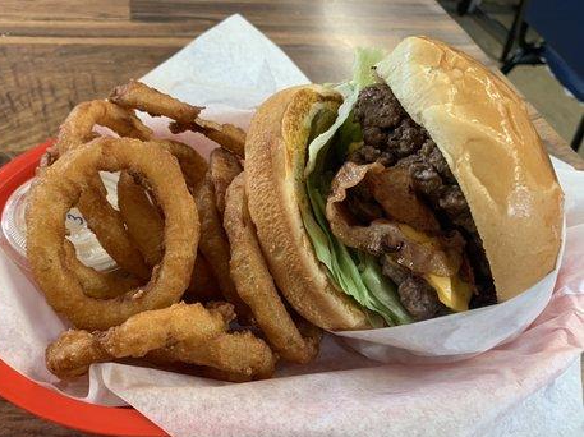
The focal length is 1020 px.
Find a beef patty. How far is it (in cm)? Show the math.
Location: (427, 185)
Endpoints: (371, 86), (470, 306)
Size in the image = √((470 − 371)² + (306 − 86)²) = 241 px
Real size ≈ 10.0 cm
Depth = focal length × real size / size in the image = 1020 × 10.0 / 241 = 42.3 cm
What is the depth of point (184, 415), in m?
0.384
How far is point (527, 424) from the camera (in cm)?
41.0
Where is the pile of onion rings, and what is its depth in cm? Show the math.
Location: (156, 247)
Endpoints: (74, 109), (238, 380)
Size in the image = √((238 − 74)² + (380 − 109)²) = 317 px
Real size ≈ 13.2 cm
Depth = focal length × real size / size in the image = 1020 × 13.2 / 317 = 42.5 cm
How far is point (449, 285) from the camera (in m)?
0.406
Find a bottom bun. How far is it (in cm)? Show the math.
Location: (284, 201)
Endpoints: (276, 93), (315, 323)
Size in the image = √((315 − 276)² + (323 − 93)²) = 233 px
Real size ≈ 9.8 cm
Depth = focal length × real size / size in the image = 1020 × 9.8 / 233 = 42.9 cm
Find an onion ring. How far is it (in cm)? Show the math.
Location: (166, 344)
Endpoints: (49, 346), (263, 341)
Size in the image = √((263 − 49)² + (346 − 341)²) = 214 px
Real size ≈ 8.4 cm
Depth = focal length × real size / size in the image = 1020 × 8.4 / 214 = 40.0 cm
